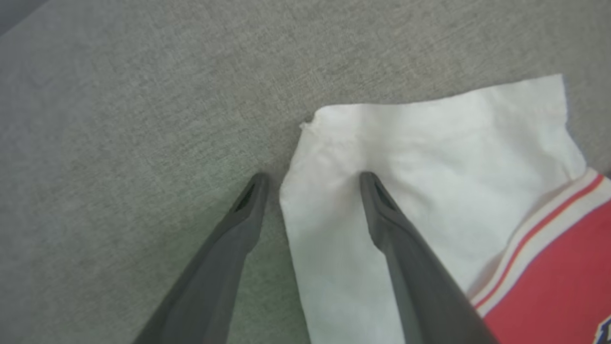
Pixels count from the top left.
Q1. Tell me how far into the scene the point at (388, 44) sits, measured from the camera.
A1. 91 mm

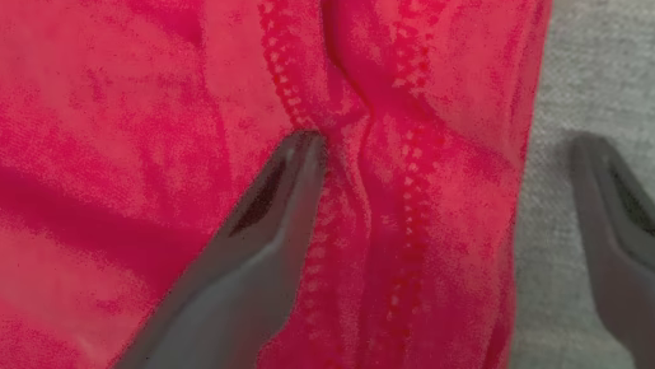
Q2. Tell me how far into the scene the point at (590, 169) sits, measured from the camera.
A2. 86 mm

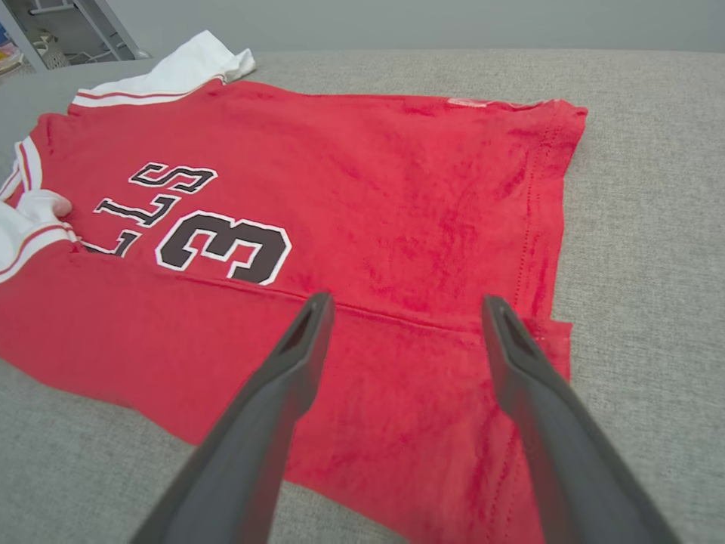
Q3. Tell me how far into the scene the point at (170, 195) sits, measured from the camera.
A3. 258 mm

